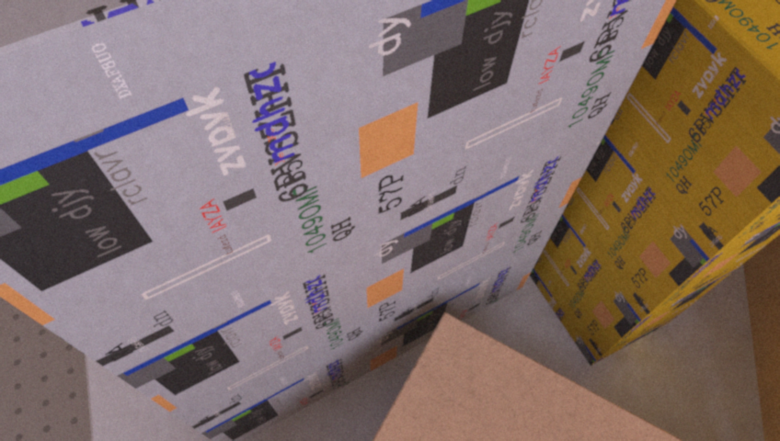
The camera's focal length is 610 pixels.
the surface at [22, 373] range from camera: 1.04 meters.
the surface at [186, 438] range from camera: 0.35 meters.
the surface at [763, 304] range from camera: 0.37 meters.
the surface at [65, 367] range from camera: 1.05 meters.
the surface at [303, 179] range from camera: 0.16 meters.
